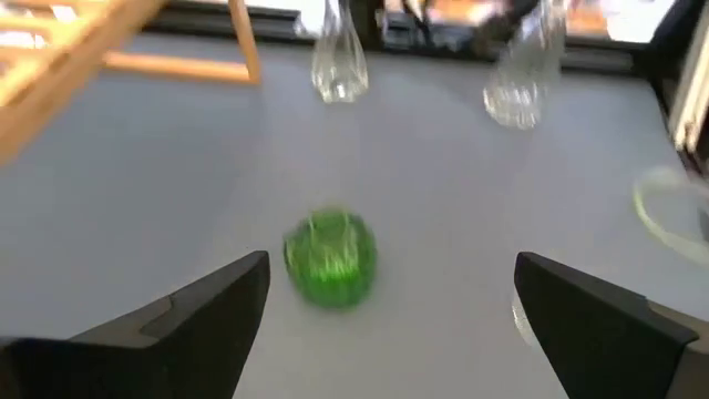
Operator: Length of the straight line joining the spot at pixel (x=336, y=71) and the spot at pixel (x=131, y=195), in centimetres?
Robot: ~24.5 cm
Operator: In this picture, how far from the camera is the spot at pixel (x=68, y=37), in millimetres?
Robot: ~187 mm
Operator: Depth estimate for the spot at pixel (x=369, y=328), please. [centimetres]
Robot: ~26.4 cm
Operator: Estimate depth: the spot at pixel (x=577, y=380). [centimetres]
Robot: ~8.1 cm
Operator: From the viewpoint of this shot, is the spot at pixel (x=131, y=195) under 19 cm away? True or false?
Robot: false
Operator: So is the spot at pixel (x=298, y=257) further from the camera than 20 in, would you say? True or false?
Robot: false
